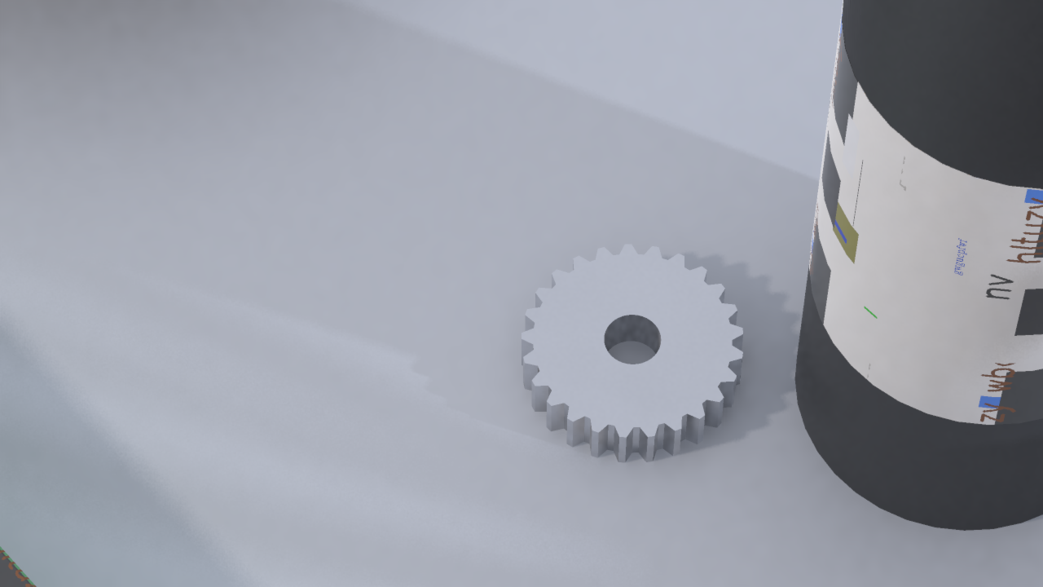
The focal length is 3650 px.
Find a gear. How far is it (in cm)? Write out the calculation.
Position in the image: (613, 387)
Edges: (521, 353), (742, 353)
Size in the image = 742 − 521 = 221 px
Actual size ≈ 4.0 cm
Depth = focal length × actual size ÷ size in the image = 3650 × 4.0 ÷ 221 = 66.1 cm
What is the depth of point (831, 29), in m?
0.71
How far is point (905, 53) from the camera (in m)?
0.54
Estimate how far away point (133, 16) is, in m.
0.71
